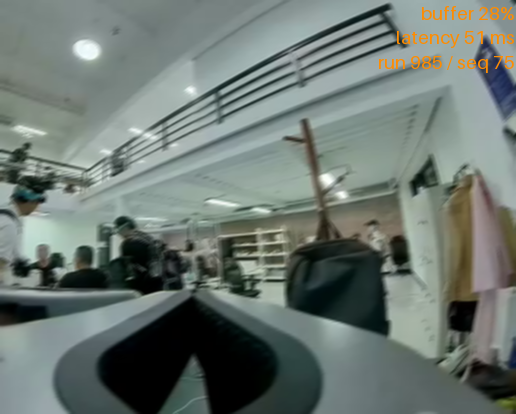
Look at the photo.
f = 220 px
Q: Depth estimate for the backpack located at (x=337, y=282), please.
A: 0.64 m
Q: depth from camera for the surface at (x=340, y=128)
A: 2.41 m
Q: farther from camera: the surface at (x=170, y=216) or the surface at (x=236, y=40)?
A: the surface at (x=170, y=216)
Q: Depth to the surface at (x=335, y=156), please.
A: 4.08 m
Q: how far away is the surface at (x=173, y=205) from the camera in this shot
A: 5.14 m
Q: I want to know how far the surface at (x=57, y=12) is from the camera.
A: 2.18 m
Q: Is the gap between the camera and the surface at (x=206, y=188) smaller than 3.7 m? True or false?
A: false
